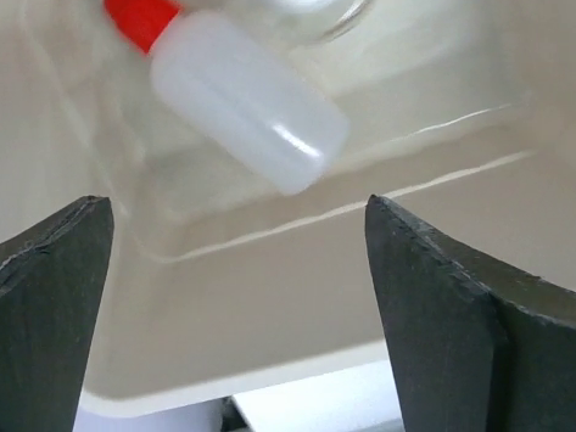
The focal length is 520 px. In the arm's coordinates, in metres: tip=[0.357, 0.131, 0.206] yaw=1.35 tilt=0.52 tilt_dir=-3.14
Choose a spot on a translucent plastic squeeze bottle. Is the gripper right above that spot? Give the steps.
Translucent plastic squeeze bottle: pixel (223, 82)
Where the gripper would land: (280, 72)
Error right in the image ~ -0.032 m
Error up in the image ~ -0.003 m
Image right, in the arm's axes = (cos(yaw), sin(yaw)) = (cos(1.35), sin(1.35)) = (0.219, 0.976)
Image up, in the arm's axes = (-sin(yaw), cos(yaw)) = (-0.976, 0.219)
Move = error right * image right + error up * image up = -0.032 * (0.219, 0.976) + (-0.003) * (-0.976, 0.219) = (-0.004, -0.032) m
Target = tip + move = (0.357, 0.131) + (-0.004, -0.032) = (0.353, 0.099) m
Distance to move = sqrt((-0.004)**2 + (-0.032)**2) = 0.032 m
Lined up (within 0.02 m)? 0.032 >= 0.02, so no
